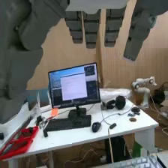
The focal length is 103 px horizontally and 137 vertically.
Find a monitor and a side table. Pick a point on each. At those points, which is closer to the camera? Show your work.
Monitor: pixel (75, 84), depth ≈ 112.1 cm
Side table: pixel (60, 140), depth ≈ 81.3 cm
Comparison: 81.3 < 112.1
Closer to the camera: side table
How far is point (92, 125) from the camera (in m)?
0.86
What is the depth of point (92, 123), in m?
0.95
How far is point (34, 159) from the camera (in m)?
1.66
